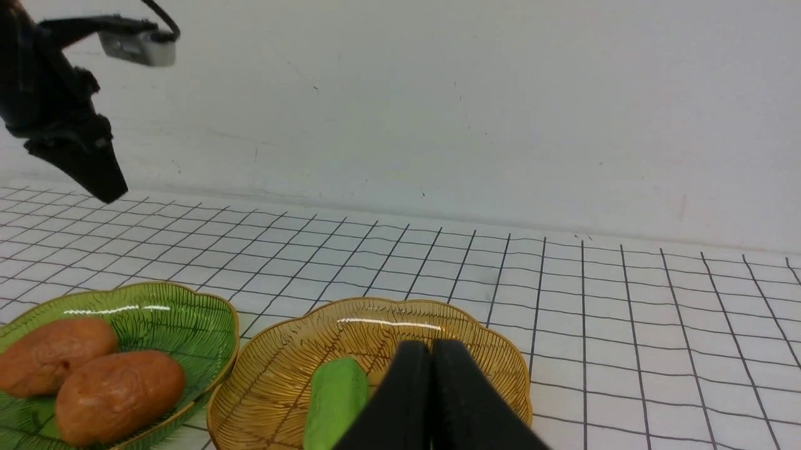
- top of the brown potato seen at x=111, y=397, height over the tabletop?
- 0.065 m
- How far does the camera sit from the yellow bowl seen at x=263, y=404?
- 0.481 m
